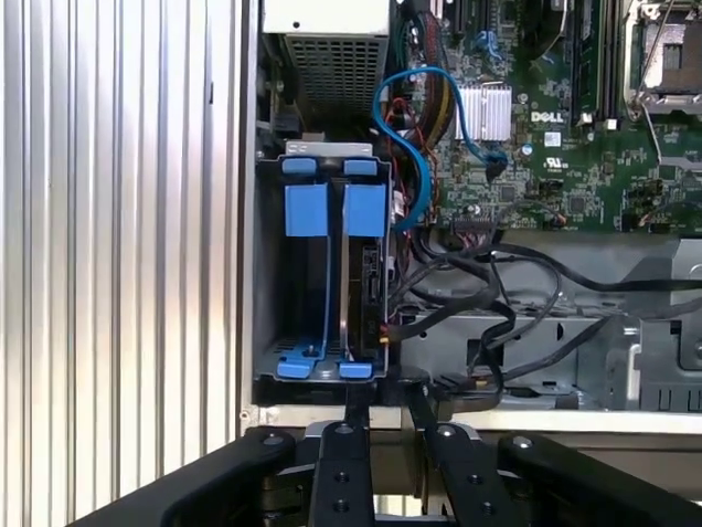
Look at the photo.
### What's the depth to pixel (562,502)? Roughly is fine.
9 cm.

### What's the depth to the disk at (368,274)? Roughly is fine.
23 cm.

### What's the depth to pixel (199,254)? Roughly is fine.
37 cm.

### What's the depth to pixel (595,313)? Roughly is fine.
32 cm.

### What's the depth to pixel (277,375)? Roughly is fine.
22 cm.

